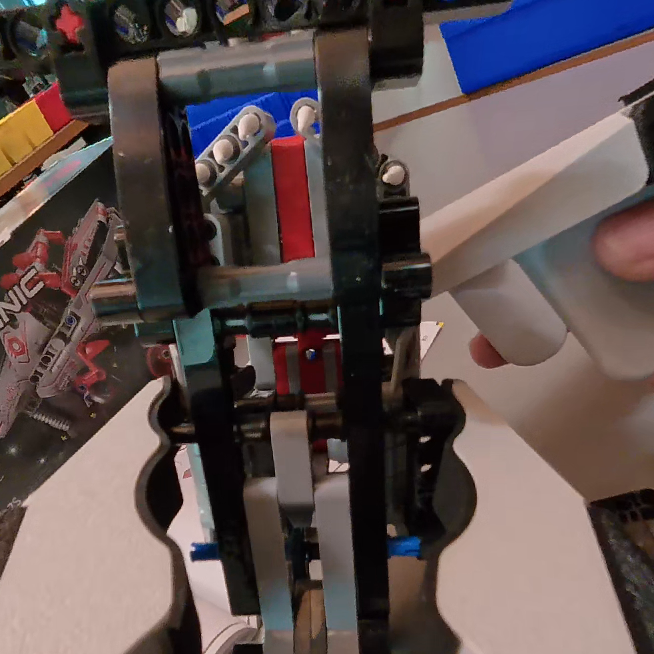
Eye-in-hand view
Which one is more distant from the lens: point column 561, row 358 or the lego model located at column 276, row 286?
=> point column 561, row 358
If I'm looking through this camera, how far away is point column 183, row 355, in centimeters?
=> 10.4cm
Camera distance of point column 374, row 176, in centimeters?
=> 9.3cm
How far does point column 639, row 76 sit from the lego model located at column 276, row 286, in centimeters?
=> 44.6cm
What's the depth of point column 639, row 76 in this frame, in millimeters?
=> 442mm
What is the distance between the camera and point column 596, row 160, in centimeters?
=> 11.9cm
